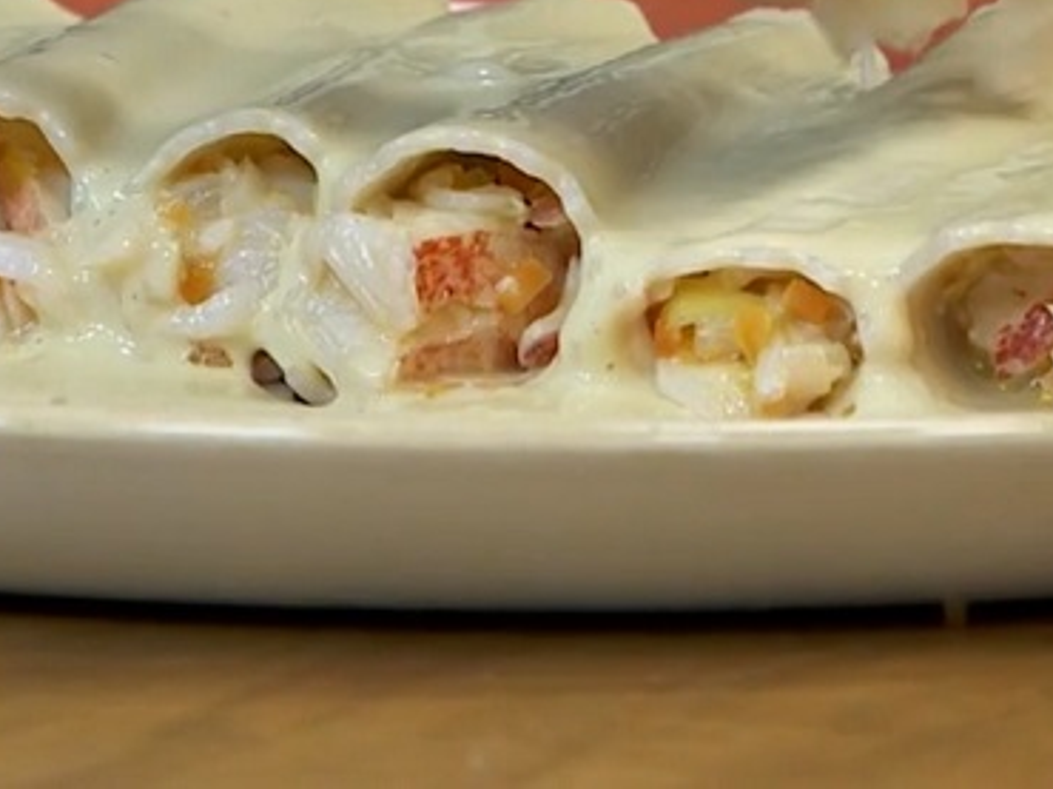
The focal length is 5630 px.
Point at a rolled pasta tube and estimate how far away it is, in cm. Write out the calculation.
Position in the image: (516, 209)
Endpoints: (283, 368), (806, 15)
Size in pixels = sqrt((806 - 283)^2 + (368 - 15)^2) = 631 px
Real size ≈ 6.5 cm
Depth = focal length * real size / size in pixels = 5630 * 6.5 / 631 = 58.0 cm
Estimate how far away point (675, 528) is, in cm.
48.4
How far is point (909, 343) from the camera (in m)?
0.543
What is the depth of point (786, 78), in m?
0.612
